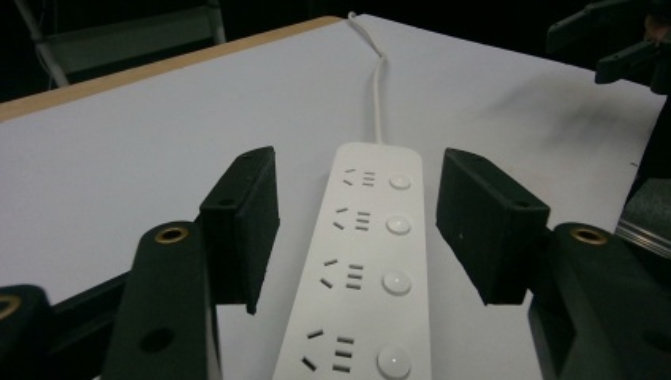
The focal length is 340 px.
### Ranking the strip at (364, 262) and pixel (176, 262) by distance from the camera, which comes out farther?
The strip at (364, 262) is further away.

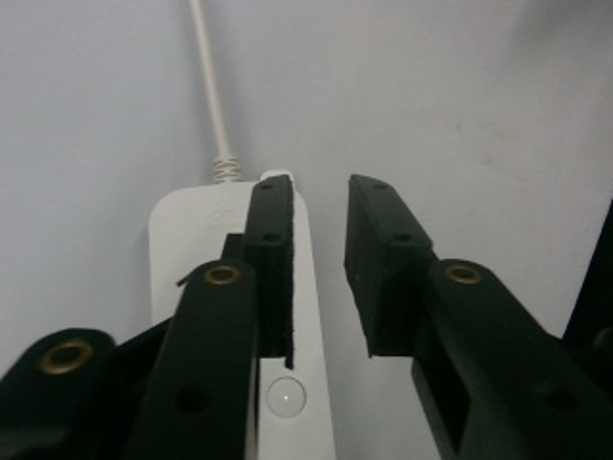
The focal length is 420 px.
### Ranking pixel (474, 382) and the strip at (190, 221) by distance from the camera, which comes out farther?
The strip at (190, 221) is further away.

